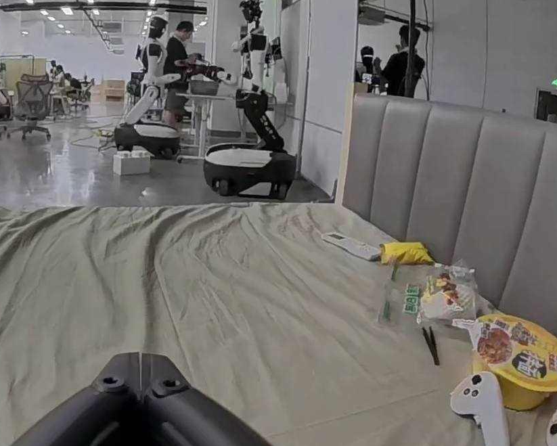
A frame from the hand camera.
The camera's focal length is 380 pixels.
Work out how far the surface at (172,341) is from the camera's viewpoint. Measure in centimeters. Estimated at 49.9 cm.
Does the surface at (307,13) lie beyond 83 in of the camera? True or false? true
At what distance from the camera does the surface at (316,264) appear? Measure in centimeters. It's roughly 81.0 cm from the lens.
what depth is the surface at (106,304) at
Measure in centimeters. It's about 54.0 cm away.
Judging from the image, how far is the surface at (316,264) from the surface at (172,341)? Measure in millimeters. It's about 388 mm.
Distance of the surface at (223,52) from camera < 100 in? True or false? false
